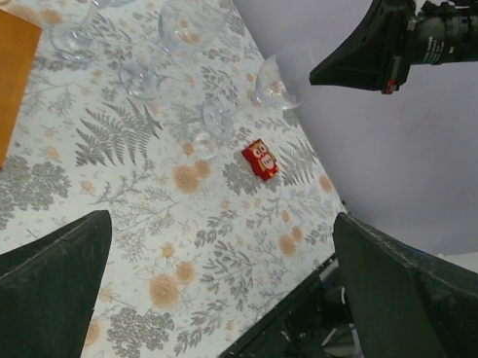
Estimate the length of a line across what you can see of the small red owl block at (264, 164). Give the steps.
Actual span ≈ 6.8 cm
Opposite edges: (249, 145), (273, 175)
Span in the image = √((273 − 249)² + (175 − 145)²) = 38 px
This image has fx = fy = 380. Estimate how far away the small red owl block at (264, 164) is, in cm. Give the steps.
Depth = focal length × actual span ÷ span in the image = 380 × 6.8 ÷ 38 = 68.0 cm
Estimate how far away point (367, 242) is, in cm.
11.4
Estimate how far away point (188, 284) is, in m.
0.508
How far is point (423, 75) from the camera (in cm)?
70.2
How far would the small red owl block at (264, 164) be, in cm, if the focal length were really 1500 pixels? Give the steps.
Depth = focal length × actual span ÷ span in the image = 1500 × 6.8 ÷ 38 = 268.4 cm
